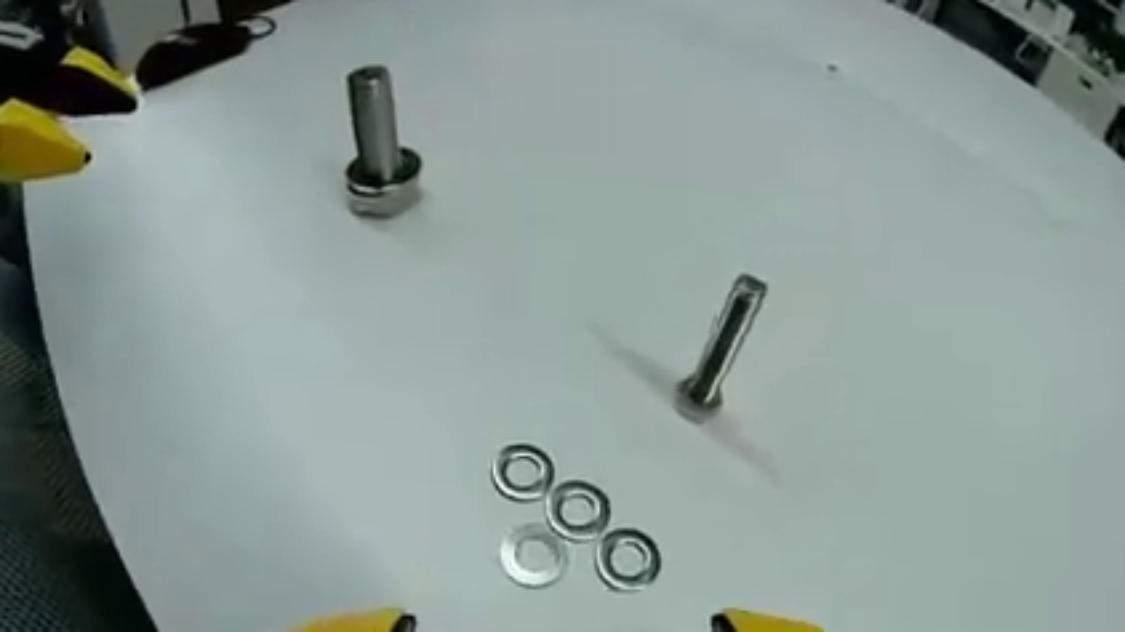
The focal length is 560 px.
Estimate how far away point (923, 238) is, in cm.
26.6
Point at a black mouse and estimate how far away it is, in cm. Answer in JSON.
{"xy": [187, 49], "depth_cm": 35.9}
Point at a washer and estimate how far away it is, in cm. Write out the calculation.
Pixel: (531, 534)
Endpoints: (509, 532), (556, 579)
Size in the image = sqrt((556 - 509)**2 + (579 - 532)**2) = 66 px
Real size ~ 2.0 cm
Distance = focal length * real size / size in the image = 560 * 2.0 / 66 = 17.0 cm
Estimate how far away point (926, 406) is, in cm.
19.7
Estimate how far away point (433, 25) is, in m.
0.403
